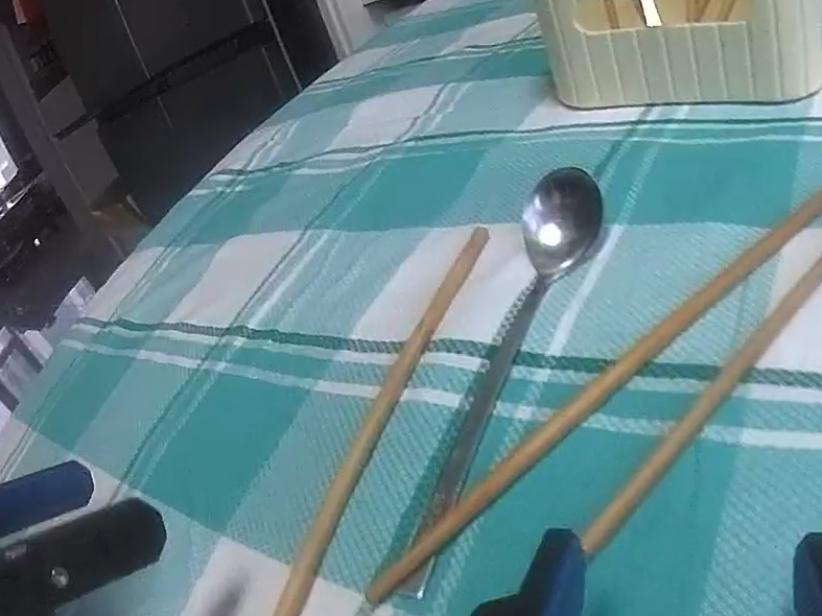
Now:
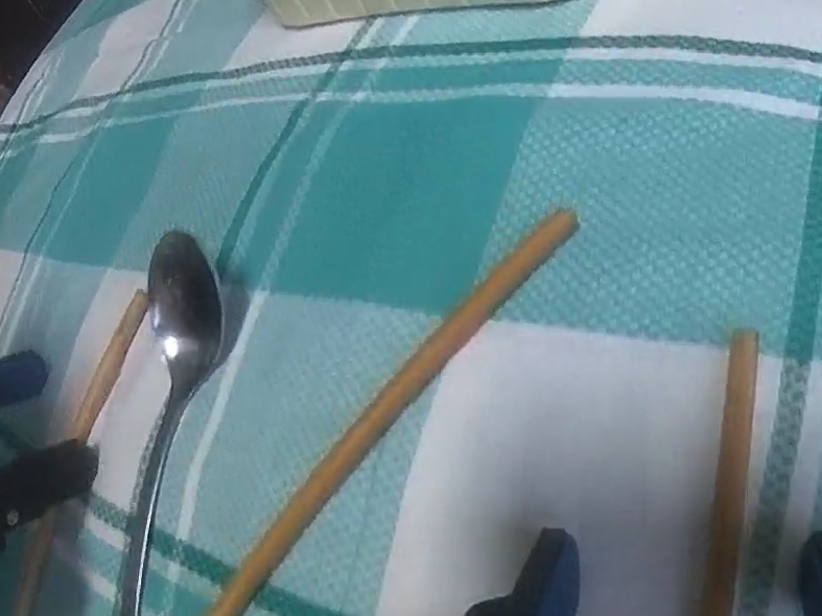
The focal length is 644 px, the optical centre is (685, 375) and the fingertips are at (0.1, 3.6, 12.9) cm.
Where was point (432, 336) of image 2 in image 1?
[769, 234]
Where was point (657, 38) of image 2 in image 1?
out of view
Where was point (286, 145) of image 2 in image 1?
[615, 160]
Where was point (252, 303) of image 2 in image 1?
[613, 230]
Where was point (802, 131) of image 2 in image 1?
out of view
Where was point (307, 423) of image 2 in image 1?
[679, 277]
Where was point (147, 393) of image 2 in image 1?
[511, 276]
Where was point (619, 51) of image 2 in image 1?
out of view
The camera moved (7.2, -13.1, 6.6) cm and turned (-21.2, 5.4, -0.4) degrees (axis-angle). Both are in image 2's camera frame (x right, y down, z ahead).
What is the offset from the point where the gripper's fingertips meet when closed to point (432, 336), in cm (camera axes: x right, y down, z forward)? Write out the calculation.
Match in image 1: (769, 234)
Lens distortion: small
Without the rotation = (769, 234) rotated by (21.2, -5.4, 0.4) degrees = (718, -49)
Shift in y = -49 − 336 = -385 px
Pixels from centre = -49 − 375 = -424 px
Depth = (focal length × move down − pixels from centre × move ahead) / shift = (644 × (-13.1) − (-424) × 6.6) / (-385) = (-8436.4 − (-2798.4)) / (-385) = -5638 / (-385) = 14.6 cm
Right of the camera ≈ -6.1 cm
Down from the camera ≈ -0.9 cm
From the fingertips = (right, down, depth) − fingertips = (-6.1, -0.9, 14.6) − (0.1, 3.6, 12.9) = (-6.2, -4.5, 1.7) cm
Between the fingers? no
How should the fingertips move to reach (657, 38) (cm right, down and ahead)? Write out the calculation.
Match in image 1: out of view, so can't triangulate
Depth by eye ≈ 17.5 cm
Right of the camera ≈ -0.8 cm
Down from the camera ≈ -10.2 cm
From the fingertips = (right, down, depth) − fingertips = (-0.8, -10.2, 17.5) − (0.1, 3.6, 12.9) = (-0.9, -13.8, 4.6) cm
Between the fingers? no
